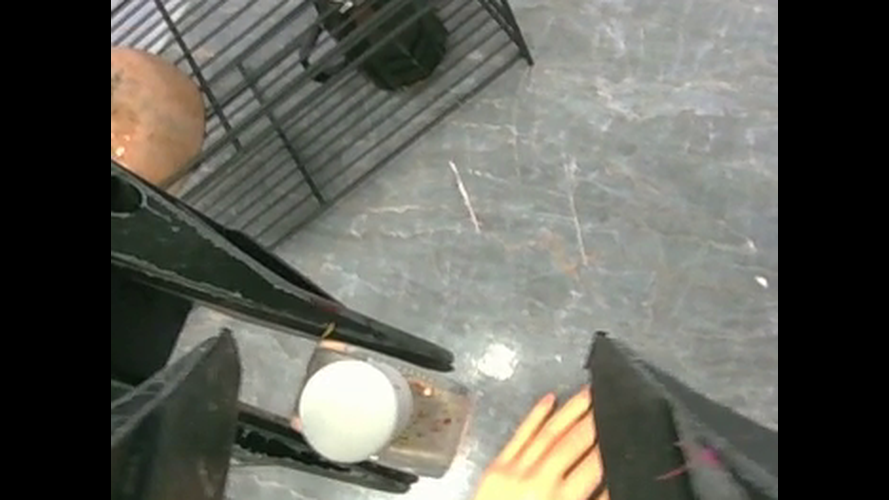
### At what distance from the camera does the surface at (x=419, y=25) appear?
Around 59.4 cm.

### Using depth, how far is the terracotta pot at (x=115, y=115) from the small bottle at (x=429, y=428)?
Around 41.1 cm.

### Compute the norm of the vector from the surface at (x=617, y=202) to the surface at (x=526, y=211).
Around 7.1 cm.

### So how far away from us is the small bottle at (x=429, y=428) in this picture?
Around 15.3 cm.

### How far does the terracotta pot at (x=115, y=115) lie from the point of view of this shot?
Around 48.1 cm.

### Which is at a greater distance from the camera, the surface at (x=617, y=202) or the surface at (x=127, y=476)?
The surface at (x=617, y=202).

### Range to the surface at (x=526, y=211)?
Around 59.2 cm.

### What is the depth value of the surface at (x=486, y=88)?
Around 62.9 cm.

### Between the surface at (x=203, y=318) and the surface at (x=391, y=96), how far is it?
Around 25.8 cm.

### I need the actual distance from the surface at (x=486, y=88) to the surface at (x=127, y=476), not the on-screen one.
Around 56.8 cm.

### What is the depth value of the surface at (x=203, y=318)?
Around 65.7 cm.

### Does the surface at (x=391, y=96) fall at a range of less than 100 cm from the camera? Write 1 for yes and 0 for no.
1

